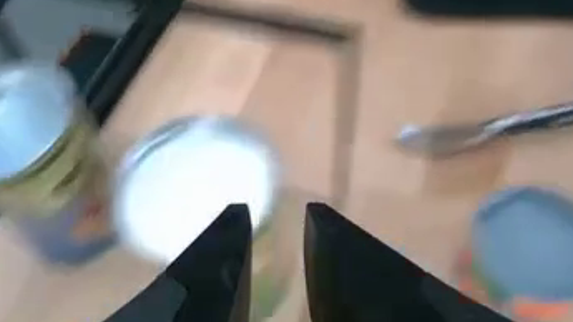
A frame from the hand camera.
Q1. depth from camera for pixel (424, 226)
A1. 35.6 cm.

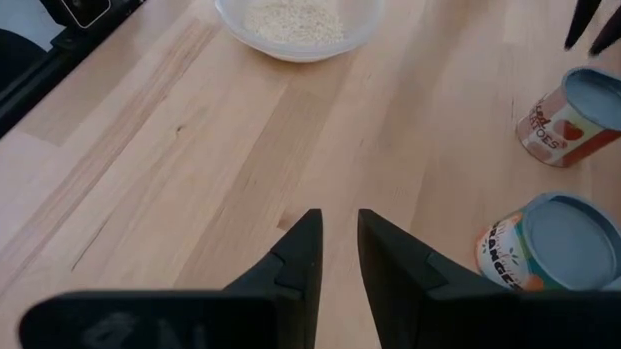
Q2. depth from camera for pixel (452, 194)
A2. 26.6 cm.

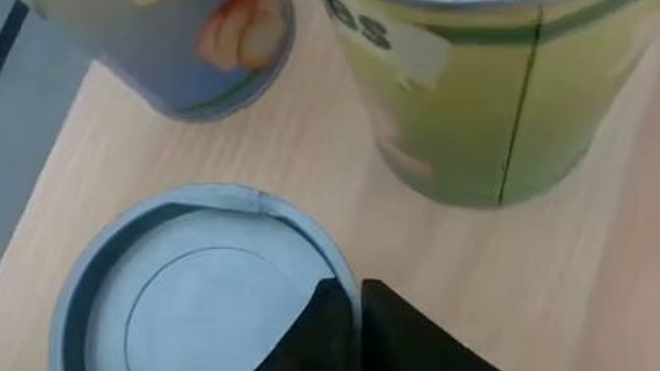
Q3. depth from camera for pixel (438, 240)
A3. 15.6 cm.

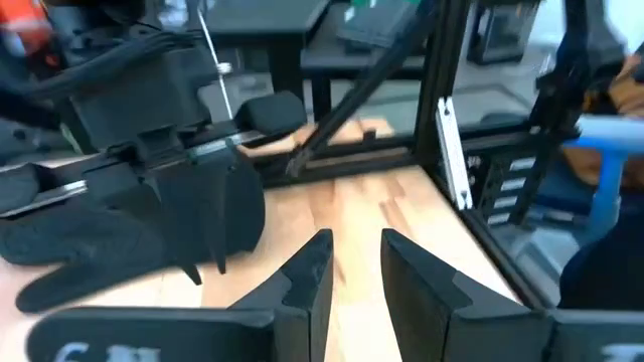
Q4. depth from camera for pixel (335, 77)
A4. 77.2 cm.

